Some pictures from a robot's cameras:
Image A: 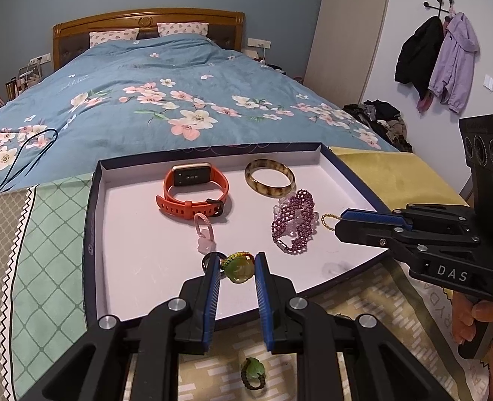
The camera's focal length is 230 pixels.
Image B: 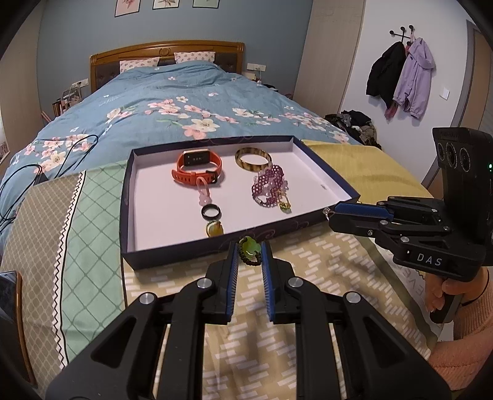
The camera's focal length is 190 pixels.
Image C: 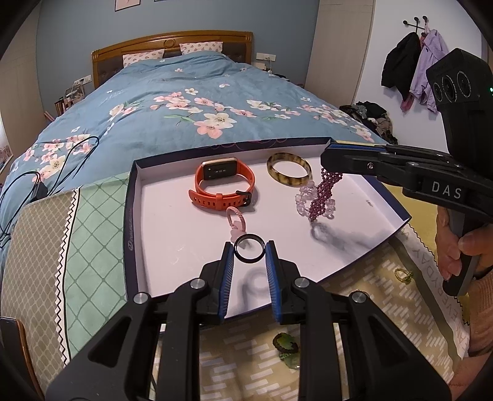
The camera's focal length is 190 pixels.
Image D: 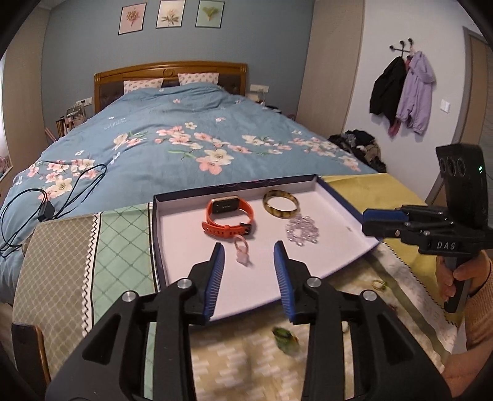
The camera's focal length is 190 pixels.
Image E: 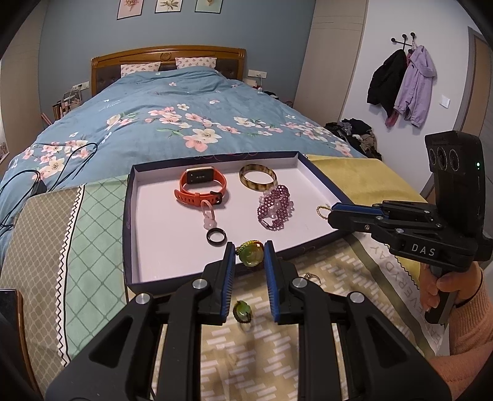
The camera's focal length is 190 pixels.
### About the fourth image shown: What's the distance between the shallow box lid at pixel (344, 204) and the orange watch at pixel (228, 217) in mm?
Roughly 201 millimeters.

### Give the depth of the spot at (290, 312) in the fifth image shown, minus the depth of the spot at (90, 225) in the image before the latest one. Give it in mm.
-147 millimeters.

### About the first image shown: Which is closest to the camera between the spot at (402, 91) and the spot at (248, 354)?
The spot at (248, 354).

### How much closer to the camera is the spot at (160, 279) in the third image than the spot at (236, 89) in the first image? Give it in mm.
761 millimeters.

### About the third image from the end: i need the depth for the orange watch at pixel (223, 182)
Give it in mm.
Roughly 223 millimeters.

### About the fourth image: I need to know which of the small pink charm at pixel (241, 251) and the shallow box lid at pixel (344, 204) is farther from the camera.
The shallow box lid.

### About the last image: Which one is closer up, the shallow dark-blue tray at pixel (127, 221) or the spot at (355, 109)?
The shallow dark-blue tray at pixel (127, 221).

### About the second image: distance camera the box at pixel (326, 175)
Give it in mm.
Roughly 299 millimeters.

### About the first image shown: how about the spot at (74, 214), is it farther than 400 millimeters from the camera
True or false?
False.

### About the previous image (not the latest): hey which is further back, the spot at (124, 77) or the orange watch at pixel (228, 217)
The spot at (124, 77).

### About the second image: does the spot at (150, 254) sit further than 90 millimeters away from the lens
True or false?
True.

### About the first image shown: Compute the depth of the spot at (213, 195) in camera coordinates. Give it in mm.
Roughly 242 millimeters.

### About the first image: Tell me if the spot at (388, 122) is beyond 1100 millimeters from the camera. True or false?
True.

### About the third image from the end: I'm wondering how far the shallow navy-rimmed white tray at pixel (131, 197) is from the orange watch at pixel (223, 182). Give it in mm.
Roughly 107 millimeters.

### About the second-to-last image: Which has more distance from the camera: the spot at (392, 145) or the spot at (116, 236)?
The spot at (392, 145).

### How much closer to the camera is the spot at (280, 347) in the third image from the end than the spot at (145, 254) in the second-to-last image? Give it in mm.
109 millimeters.

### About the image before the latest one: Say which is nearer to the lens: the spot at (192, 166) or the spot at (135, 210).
The spot at (135, 210).

